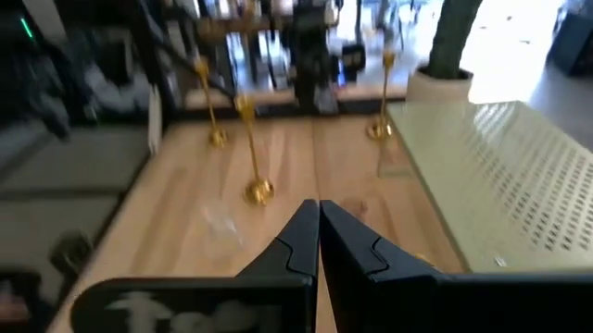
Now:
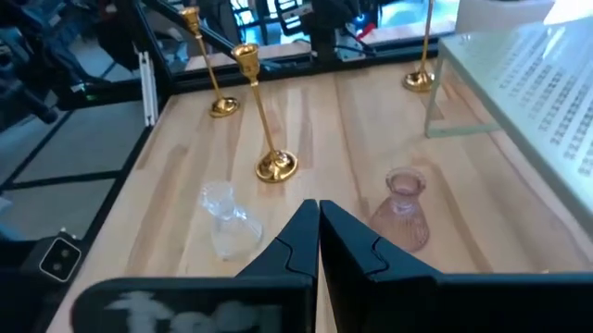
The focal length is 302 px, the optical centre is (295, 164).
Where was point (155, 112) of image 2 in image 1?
[159, 138]
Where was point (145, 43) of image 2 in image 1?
[158, 81]
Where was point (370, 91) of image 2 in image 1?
[339, 136]
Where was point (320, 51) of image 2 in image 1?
[301, 101]
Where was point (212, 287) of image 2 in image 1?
on the gripper
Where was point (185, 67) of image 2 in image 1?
[187, 103]
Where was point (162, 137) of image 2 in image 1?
[164, 160]
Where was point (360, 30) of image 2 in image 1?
[336, 88]
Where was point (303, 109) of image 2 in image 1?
[284, 147]
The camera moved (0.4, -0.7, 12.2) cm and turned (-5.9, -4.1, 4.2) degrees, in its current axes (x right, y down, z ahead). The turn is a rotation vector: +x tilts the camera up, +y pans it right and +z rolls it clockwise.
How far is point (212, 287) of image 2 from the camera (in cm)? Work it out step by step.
Match in image 1: it moves with the camera, so can't triangulate
Depth by eye ≈ 3.3 cm
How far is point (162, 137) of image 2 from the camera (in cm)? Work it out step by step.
Match in image 1: (164, 160)
Lens distortion: small
Without the rotation = (164, 160) rotated by (5.9, 4.1, -4.2) degrees = (187, 138)
Shift in x = 187 − 162 = 25 px
Pixels from centre = 187 − 295 = -108 px
Depth = (focal length × move right − pixels from centre × move ahead) ÷ shift = (302 × 0.4 − (-108) × 12.2) ÷ 25 = (120.8 − (-1317.6)) ÷ 25 = 1438.4 ÷ 25 = 57.5 cm
